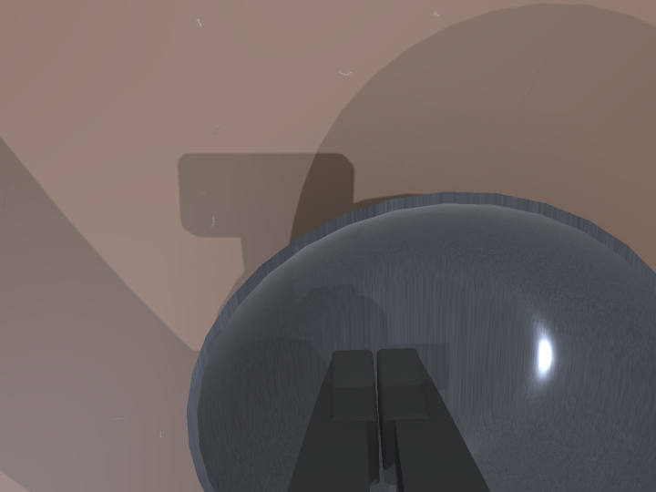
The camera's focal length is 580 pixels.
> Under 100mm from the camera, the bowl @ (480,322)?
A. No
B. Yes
A
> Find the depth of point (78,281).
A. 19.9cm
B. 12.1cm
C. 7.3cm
A
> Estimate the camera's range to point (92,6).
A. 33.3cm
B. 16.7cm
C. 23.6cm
B
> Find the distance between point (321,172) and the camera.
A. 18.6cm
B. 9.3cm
A
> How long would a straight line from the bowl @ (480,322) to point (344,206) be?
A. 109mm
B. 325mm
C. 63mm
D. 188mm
C
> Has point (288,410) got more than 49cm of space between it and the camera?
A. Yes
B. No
B
